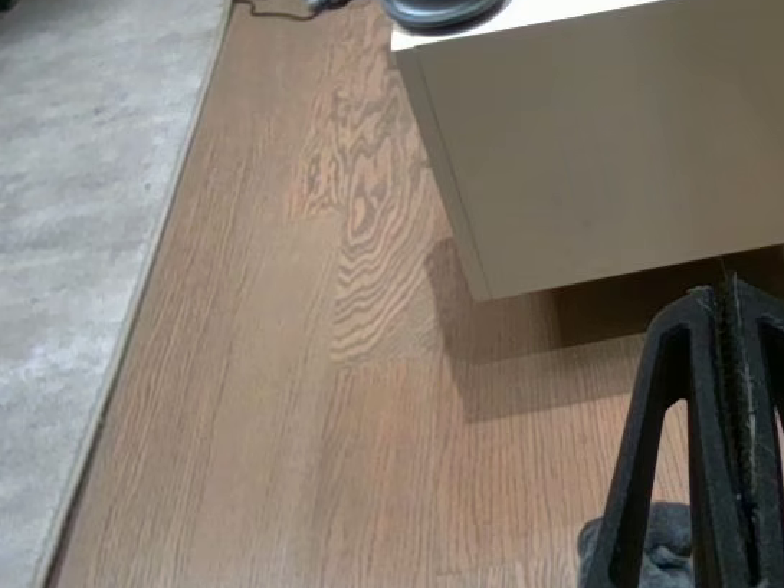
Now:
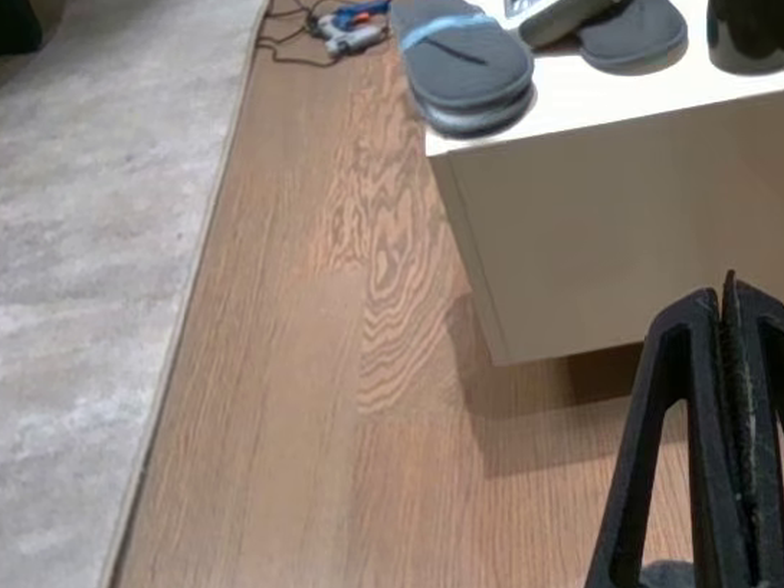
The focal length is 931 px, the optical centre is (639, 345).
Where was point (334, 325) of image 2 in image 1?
[307, 271]
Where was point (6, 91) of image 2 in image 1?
out of view
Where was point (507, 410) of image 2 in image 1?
[489, 353]
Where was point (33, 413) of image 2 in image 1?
out of view
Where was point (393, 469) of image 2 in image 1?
[366, 415]
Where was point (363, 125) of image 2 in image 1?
[342, 76]
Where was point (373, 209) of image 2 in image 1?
[351, 156]
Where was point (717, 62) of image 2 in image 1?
out of view
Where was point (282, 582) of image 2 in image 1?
[245, 533]
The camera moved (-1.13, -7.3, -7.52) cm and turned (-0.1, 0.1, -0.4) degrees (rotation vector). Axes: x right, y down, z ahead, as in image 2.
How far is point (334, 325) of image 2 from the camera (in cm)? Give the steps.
In image 1: (307, 271)
Lens distortion: small
Corrected for the turn = (307, 271) rotated by (0.1, -0.1, 0.4) degrees = (306, 267)
Parallax in y = 267 - 325 = -58 px
Pixels from centre = 267 - 345 = -78 px
Depth = (focal length * move down - pixels from centre * move ahead) / parallax = (931 * (-7.3) - (-78) * (-7.52)) / (-58) = (-6796.3 - 586.56) / (-58) = -7382.86 / (-58) = 127.3 cm
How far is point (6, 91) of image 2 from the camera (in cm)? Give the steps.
In image 1: out of view, so can't triangulate
Depth by eye ~ 184.0 cm
